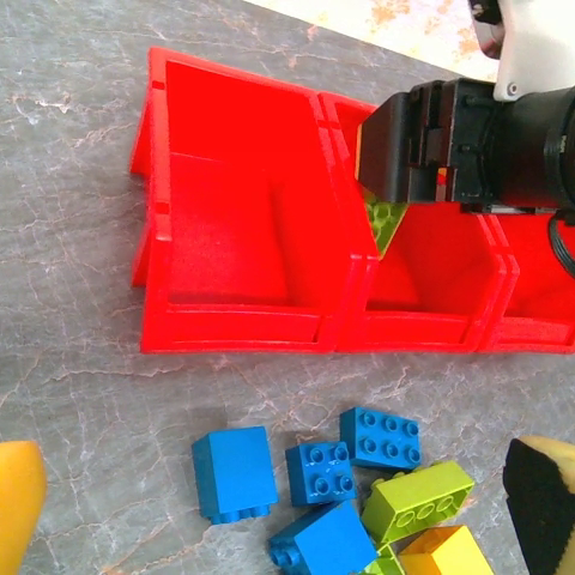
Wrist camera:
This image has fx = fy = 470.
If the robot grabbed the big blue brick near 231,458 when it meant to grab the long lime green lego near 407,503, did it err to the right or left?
left
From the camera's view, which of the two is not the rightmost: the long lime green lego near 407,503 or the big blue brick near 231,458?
the big blue brick
